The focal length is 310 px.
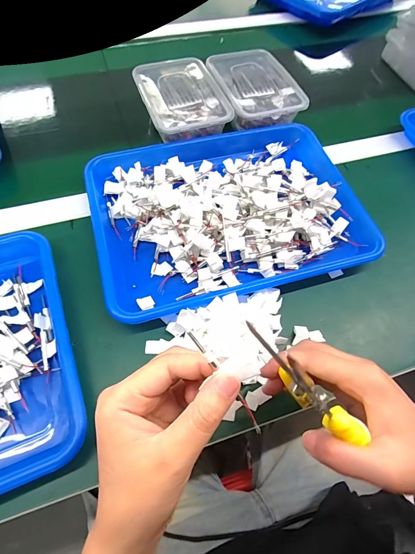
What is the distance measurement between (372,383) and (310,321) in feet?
0.465

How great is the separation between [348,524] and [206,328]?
10.17 inches

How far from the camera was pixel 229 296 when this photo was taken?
328 mm

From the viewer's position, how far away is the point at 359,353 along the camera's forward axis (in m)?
0.338

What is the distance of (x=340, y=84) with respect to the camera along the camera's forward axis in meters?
0.730

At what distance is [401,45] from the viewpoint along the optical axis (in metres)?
0.594

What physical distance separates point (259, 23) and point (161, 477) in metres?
0.908

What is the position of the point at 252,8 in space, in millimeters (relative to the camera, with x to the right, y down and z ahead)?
(113, -669, 768)

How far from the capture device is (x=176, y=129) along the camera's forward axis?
42.3 cm

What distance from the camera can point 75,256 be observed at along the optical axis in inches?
14.83

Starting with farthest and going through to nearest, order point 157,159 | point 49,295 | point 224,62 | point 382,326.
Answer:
point 224,62 → point 157,159 → point 382,326 → point 49,295

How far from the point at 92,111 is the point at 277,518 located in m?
0.668

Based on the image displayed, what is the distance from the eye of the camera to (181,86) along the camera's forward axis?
465mm

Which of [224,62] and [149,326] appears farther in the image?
[224,62]

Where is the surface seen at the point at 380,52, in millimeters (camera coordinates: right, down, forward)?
(362, -470, 646)

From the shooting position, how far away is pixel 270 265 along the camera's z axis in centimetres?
35.8

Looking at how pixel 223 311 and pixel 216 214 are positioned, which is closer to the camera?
pixel 223 311

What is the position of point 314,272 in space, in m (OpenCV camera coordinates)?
(0.130, -0.006, 0.374)

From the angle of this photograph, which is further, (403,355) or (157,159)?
(157,159)

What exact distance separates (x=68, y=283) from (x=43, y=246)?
48mm

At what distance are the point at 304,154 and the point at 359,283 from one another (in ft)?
0.707

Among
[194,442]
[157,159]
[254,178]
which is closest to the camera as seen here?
[194,442]

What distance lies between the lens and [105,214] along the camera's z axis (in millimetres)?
394
